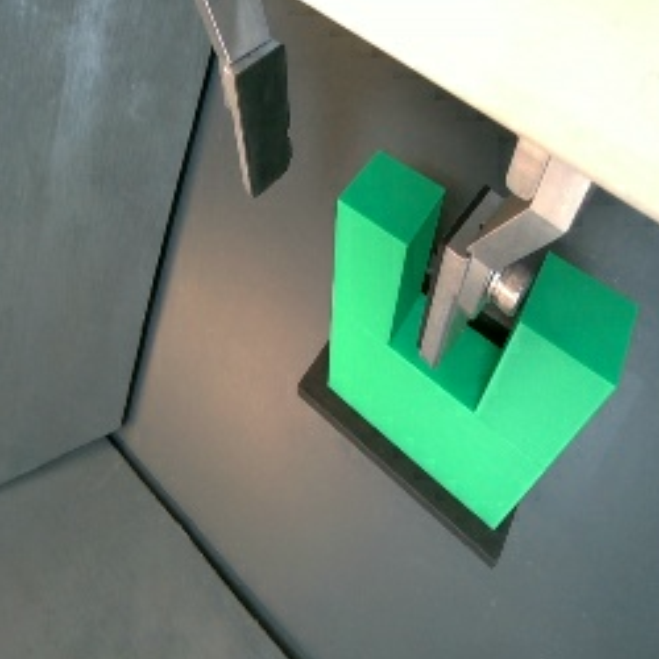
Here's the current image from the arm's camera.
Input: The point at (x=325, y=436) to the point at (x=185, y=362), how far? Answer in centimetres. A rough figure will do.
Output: About 12 centimetres.
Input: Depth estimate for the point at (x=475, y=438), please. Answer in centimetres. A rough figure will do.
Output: Roughly 17 centimetres from the viewpoint.
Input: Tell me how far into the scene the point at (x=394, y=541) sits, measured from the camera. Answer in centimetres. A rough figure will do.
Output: Maybe 25 centimetres.
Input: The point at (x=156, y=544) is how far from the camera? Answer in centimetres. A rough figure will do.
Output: 32 centimetres or so.
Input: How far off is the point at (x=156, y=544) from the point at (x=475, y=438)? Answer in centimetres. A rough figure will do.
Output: Somewhere around 26 centimetres.
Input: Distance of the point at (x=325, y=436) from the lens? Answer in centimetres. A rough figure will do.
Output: 27 centimetres from the camera.
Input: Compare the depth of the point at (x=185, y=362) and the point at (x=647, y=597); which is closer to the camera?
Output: Should be the point at (x=647, y=597).
